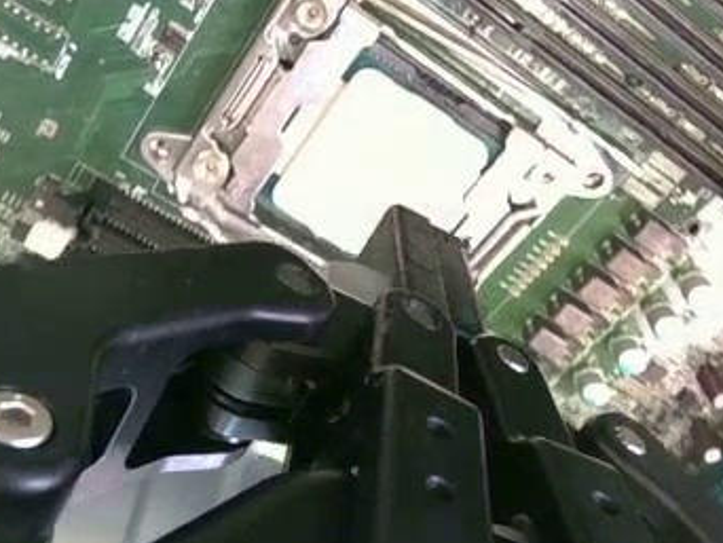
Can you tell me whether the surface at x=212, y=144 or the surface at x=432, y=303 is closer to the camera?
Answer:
surface at x=432, y=303
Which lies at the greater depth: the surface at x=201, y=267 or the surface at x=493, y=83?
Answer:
surface at x=493, y=83
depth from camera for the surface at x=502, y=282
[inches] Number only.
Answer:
9.2
